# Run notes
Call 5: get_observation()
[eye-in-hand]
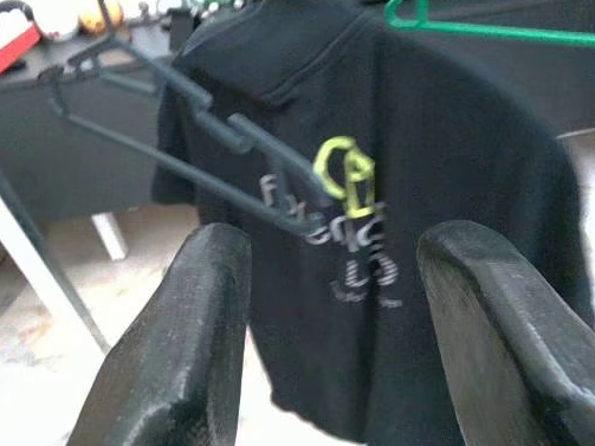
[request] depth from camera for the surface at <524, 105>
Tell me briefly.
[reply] Estimated at 0.272 metres.
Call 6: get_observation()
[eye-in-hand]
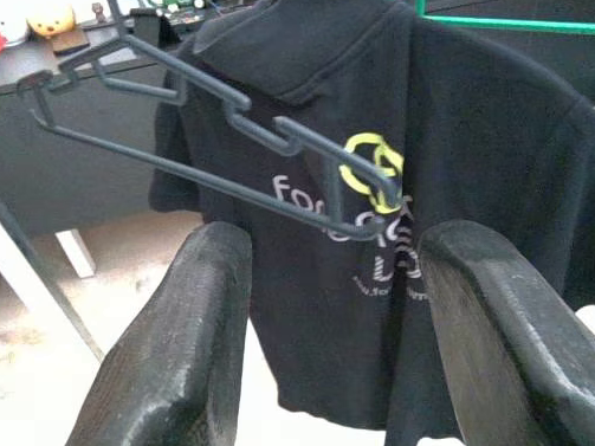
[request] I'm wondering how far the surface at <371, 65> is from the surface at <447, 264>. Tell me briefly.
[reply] Just about 0.245 metres.
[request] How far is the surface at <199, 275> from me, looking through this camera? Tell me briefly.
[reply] About 0.073 metres.
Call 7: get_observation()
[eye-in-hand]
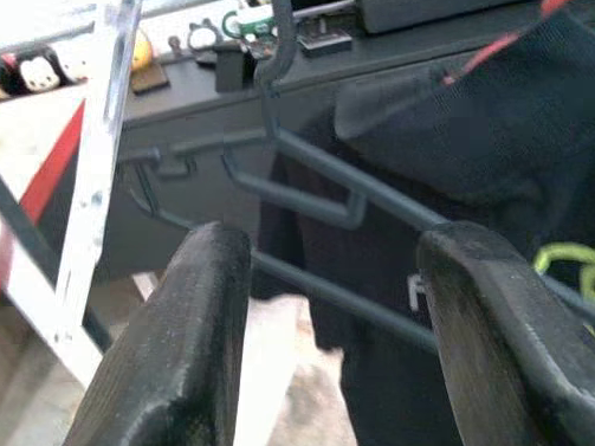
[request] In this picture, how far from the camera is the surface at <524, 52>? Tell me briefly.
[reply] Close to 0.205 metres.
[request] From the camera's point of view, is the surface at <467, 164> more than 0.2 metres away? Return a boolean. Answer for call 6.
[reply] True
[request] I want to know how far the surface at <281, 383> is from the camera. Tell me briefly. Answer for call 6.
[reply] 0.655 metres or so.
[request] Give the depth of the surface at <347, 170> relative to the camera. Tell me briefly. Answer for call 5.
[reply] The depth is 0.365 metres.
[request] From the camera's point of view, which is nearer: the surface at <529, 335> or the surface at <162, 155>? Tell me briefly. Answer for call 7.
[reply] The surface at <529, 335> is closer to the camera.
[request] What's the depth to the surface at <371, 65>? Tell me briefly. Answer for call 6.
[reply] 0.304 metres.
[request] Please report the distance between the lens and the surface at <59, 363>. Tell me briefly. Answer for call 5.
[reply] Approximately 1.040 metres.
